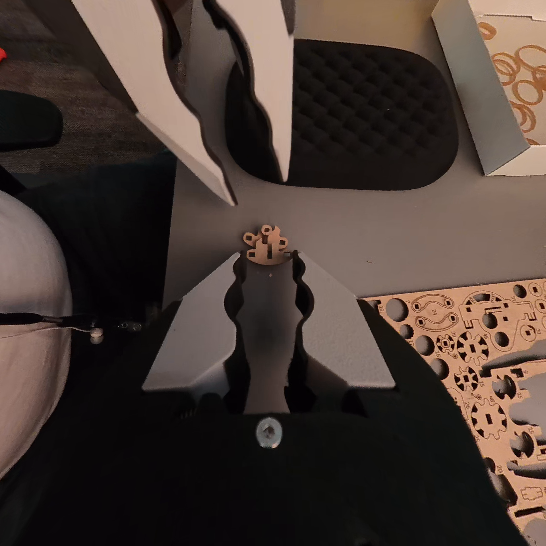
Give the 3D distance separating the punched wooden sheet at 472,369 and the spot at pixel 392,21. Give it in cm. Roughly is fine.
32 cm
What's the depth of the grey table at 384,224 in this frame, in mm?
174 mm
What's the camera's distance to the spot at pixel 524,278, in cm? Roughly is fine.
17 cm
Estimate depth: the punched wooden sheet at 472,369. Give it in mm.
150 mm
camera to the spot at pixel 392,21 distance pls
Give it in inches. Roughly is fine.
9 in
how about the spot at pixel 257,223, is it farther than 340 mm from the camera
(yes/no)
no
